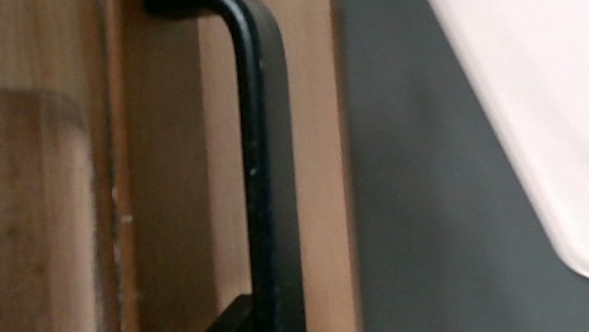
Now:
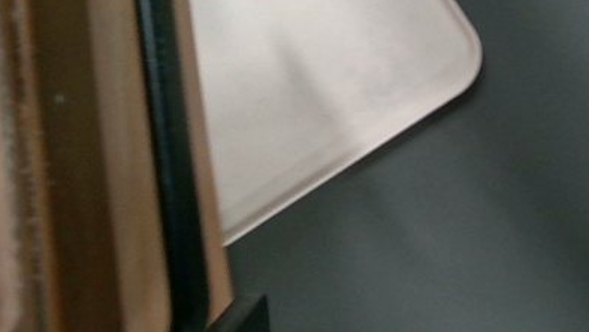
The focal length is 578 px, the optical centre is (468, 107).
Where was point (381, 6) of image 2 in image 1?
out of view
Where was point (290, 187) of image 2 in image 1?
out of view
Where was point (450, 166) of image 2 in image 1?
out of view
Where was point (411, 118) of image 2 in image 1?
out of view
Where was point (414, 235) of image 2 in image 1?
out of view
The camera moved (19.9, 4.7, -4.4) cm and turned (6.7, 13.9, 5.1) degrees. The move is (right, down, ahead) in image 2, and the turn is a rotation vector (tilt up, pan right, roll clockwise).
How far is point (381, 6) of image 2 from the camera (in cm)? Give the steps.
Match in image 1: out of view, so can't triangulate
Depth by eye ≈ 44.1 cm
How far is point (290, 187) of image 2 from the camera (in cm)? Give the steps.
Match in image 1: out of view, so can't triangulate
Depth by eye ≈ 42.7 cm
